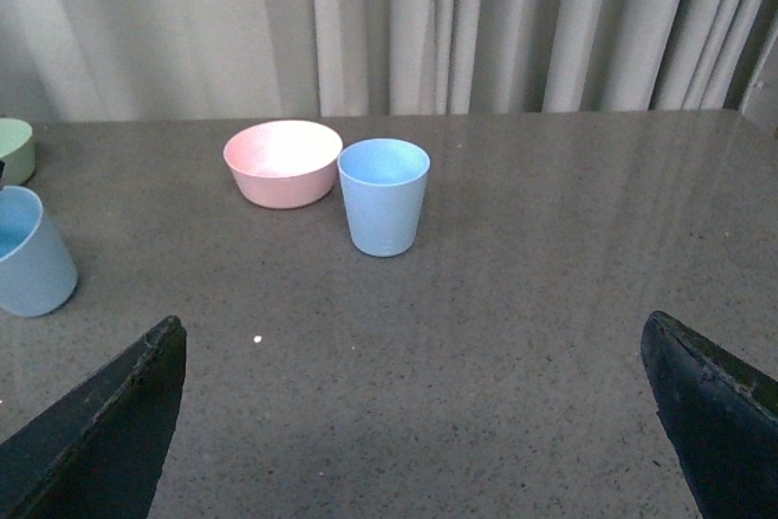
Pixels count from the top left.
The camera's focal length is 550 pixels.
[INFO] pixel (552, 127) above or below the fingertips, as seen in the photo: above
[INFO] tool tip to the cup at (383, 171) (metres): 0.404
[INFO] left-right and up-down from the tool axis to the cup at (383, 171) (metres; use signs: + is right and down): (0.006, 0.155)
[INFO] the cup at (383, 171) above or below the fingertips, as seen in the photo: above
